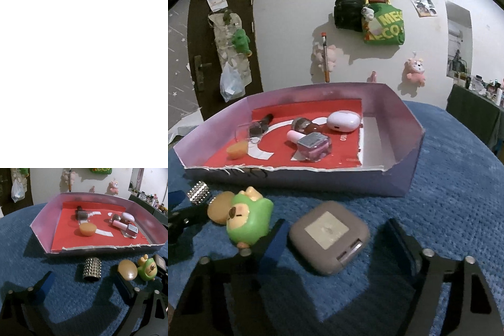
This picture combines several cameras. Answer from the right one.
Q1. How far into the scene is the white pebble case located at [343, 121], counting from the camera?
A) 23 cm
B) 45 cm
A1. A)

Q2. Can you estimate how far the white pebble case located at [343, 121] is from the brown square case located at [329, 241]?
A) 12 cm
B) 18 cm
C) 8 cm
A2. B)

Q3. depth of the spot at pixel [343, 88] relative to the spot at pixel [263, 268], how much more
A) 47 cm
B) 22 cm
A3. B)

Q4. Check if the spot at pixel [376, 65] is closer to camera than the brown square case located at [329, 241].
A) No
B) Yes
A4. A)

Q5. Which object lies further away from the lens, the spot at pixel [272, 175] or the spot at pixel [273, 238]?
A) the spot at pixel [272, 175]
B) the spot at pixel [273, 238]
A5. A)

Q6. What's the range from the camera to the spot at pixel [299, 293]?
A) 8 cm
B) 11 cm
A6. A)

